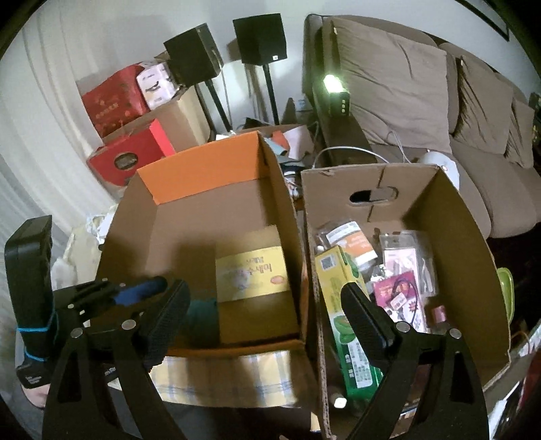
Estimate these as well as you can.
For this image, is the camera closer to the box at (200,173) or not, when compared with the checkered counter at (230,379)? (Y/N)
N
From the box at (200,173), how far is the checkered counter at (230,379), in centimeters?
32.3 cm
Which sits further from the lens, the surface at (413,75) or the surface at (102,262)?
the surface at (413,75)
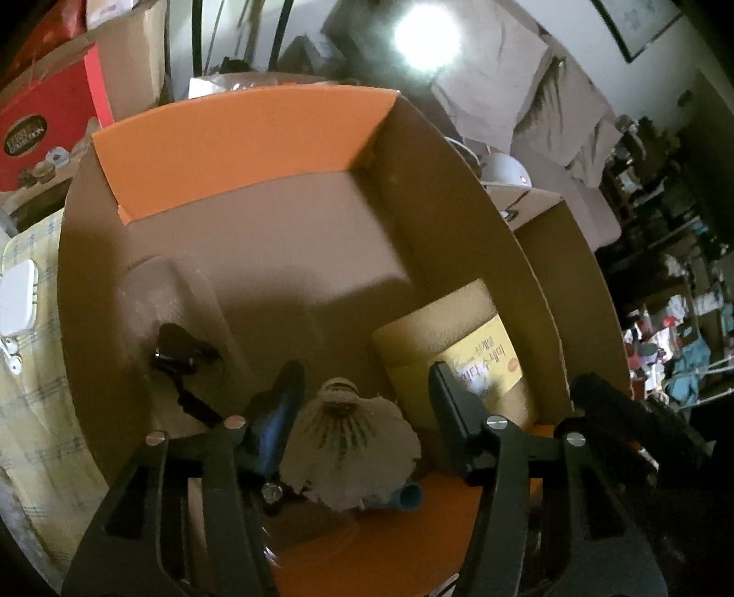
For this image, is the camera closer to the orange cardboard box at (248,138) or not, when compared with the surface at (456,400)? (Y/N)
N
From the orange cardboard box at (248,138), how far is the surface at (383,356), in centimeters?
18.7 cm
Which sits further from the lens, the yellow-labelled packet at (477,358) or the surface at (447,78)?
the surface at (447,78)
